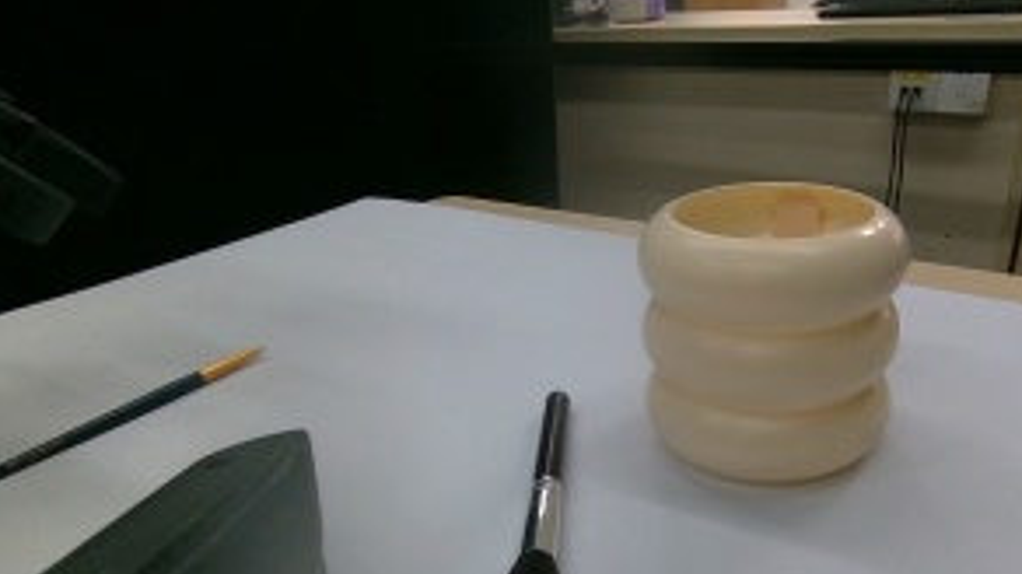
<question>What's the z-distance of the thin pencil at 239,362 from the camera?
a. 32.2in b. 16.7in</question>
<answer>b.</answer>
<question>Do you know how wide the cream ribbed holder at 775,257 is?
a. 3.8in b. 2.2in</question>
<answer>a.</answer>
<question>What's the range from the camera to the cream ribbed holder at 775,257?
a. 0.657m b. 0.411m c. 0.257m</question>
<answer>c.</answer>
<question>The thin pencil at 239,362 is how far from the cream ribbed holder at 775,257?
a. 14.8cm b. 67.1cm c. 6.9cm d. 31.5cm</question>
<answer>d.</answer>
